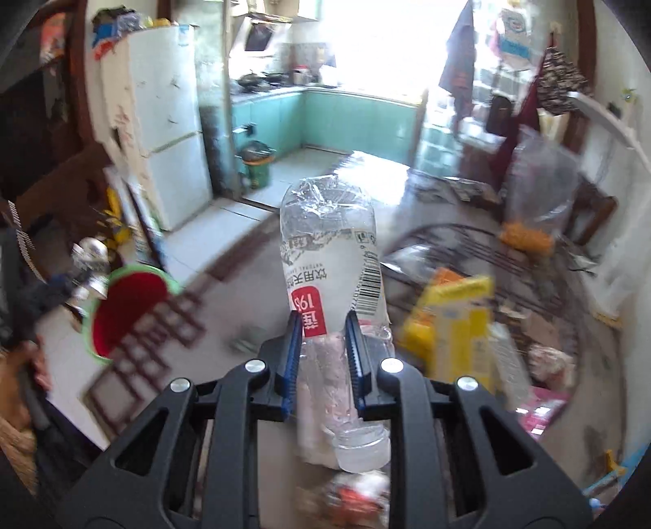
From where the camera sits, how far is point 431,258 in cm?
40.1

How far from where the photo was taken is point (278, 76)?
2.133 meters

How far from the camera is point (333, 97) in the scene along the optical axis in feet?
7.688

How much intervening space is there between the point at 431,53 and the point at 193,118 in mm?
2450

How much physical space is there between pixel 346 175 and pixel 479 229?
0.349 meters

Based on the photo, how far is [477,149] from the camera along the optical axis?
36.14 inches

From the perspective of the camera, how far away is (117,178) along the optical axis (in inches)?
20.41

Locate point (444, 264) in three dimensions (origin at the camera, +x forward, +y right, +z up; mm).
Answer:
(391, 204, -15)

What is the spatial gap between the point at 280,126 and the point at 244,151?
69.0cm

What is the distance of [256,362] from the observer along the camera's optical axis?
0.264 feet

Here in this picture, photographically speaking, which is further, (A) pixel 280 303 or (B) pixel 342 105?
(B) pixel 342 105

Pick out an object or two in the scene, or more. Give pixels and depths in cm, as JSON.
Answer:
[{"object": "crushed plastic bottle", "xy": [332, 285], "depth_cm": 12.1}]

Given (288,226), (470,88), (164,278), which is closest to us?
(288,226)

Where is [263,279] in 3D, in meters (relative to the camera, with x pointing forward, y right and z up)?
(0.350, -0.087, -0.034)

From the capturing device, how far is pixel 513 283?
0.363 metres

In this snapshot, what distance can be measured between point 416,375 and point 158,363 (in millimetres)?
301

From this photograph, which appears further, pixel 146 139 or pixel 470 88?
pixel 146 139

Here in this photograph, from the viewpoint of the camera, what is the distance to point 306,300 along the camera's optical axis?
0.393ft
